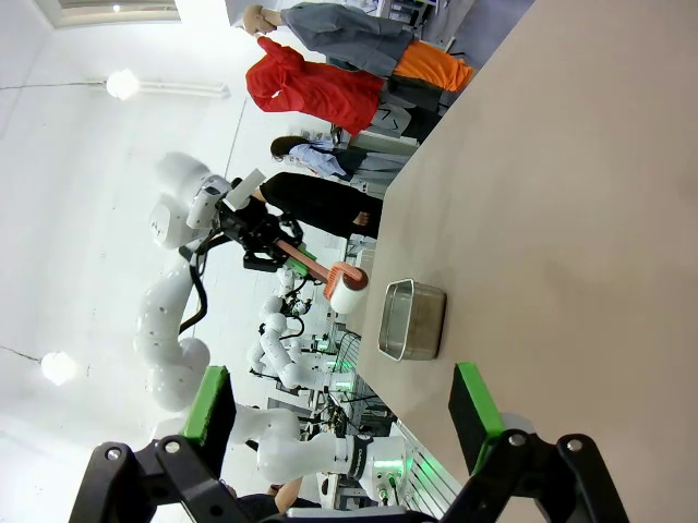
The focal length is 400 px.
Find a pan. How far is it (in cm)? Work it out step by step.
Position in the image: (411, 319)
Endpoints: (406, 360), (418, 282)
Span in the image = √((418 − 406)² + (360 − 282)²) = 79 px
Real span ≈ 11.4 cm
Depth = focal length × real span / span in the image = 400 × 11.4 / 79 = 57.7 cm
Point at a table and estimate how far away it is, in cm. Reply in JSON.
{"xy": [545, 219], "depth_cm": 35.2}
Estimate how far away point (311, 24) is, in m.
1.751
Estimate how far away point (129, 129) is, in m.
4.094
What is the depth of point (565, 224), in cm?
31.7
